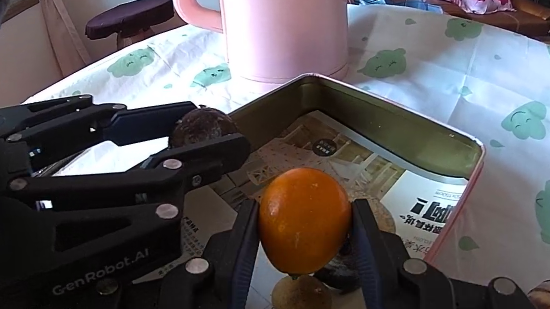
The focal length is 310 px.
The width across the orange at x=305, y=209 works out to 3.3 cm.
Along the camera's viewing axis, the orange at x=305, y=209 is 10.3 cm out.
